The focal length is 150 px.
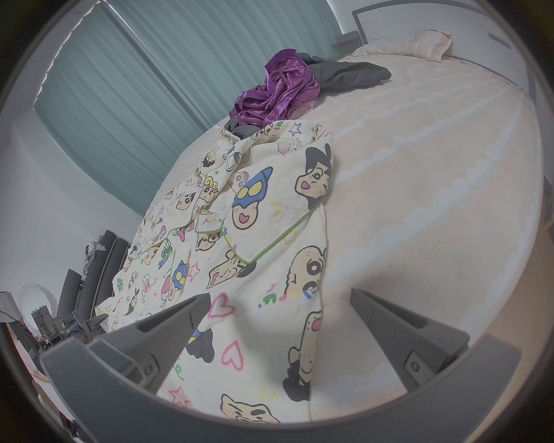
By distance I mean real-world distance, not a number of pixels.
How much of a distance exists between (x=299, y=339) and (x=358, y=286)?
48mm

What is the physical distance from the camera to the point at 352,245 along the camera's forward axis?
0.10 meters

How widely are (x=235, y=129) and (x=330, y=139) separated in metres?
0.26

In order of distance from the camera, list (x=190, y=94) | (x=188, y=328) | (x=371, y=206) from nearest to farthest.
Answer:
(x=188, y=328), (x=371, y=206), (x=190, y=94)

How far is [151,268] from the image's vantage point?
21.4 centimetres

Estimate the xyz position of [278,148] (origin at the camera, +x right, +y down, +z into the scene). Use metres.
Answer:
(0.003, -0.110, 0.211)

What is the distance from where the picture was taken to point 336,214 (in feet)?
0.38

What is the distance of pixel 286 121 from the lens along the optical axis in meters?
0.21

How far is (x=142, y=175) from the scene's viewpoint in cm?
138.0

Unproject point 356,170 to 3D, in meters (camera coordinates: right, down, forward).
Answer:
(0.078, -0.050, 0.130)

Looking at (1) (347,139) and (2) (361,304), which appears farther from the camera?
(1) (347,139)

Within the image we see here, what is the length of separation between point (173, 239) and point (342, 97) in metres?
0.43

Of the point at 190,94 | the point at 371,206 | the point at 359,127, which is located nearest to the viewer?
the point at 371,206

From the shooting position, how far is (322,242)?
10.5 centimetres

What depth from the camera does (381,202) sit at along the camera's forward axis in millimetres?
101

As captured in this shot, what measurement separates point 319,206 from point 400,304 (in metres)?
0.09

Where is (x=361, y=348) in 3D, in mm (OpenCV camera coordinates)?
(47, 71, 60)

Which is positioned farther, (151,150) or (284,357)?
(151,150)

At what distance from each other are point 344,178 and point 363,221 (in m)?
0.05

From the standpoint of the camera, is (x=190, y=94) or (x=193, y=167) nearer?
(x=193, y=167)

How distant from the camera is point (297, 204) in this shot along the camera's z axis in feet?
0.38

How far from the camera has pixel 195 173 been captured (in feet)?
1.11

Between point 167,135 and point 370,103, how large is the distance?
1.79m
